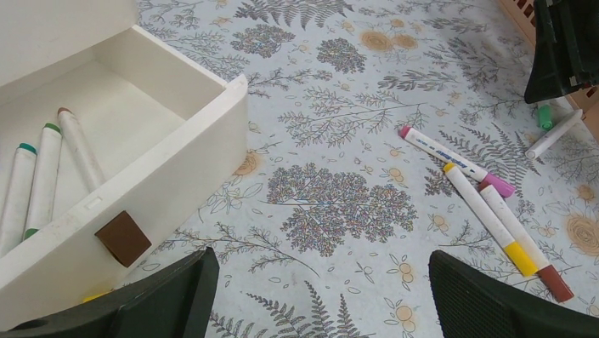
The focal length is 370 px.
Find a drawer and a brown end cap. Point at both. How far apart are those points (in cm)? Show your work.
Drawer: pixel (161, 112), depth ≈ 31.6 cm
Brown end cap: pixel (548, 274), depth ≈ 30.8 cm
Gap in the image plane ≈ 36.0 cm
Depth gap = 31.6 − 30.8 = 0.8 cm
Distance = √(gap in the image plane² + depth gap²) = √(36.0² + 0.8²) = 36.0 cm
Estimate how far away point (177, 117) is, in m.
0.317
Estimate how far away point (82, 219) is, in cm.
18.8
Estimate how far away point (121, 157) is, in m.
0.287
